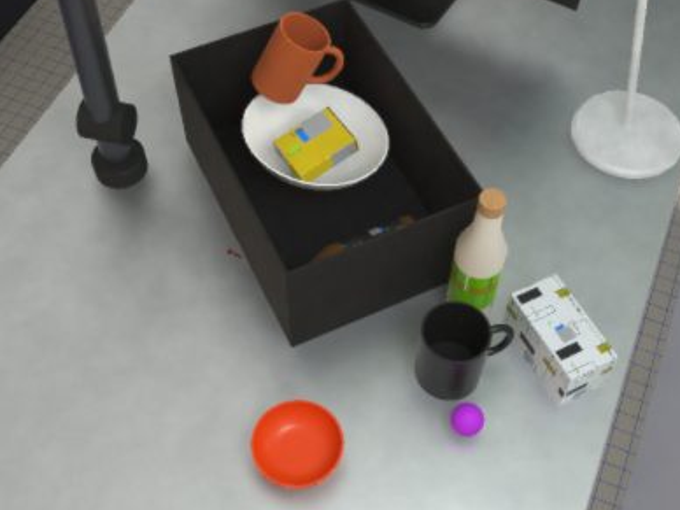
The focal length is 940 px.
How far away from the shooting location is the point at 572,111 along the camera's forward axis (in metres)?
1.41

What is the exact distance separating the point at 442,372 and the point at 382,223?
0.907 ft

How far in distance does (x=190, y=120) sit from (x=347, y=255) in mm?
344

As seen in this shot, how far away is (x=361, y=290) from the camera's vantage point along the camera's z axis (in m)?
1.15

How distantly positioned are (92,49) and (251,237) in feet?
0.97

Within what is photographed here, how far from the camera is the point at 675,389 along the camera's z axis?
1.80 meters

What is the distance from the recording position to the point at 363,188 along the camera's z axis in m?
1.32

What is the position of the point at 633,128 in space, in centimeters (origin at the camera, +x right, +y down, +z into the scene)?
(42.7, -18.4, 136.7)

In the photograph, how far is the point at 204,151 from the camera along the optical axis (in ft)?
4.13

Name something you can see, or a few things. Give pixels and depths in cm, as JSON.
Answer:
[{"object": "ball", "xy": [467, 419], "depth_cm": 109.2}, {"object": "bottle", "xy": [481, 255], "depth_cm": 107.9}, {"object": "box", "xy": [558, 340], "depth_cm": 110.7}, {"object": "mug", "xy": [291, 62], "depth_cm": 118.8}]

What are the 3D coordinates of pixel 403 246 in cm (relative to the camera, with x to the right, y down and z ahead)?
(7.6, -1.0, 111.1)

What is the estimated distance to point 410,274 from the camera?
3.855 feet

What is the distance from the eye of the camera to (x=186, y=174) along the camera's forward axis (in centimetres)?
134.0

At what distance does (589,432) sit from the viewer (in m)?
1.12

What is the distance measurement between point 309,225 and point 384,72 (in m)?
0.23
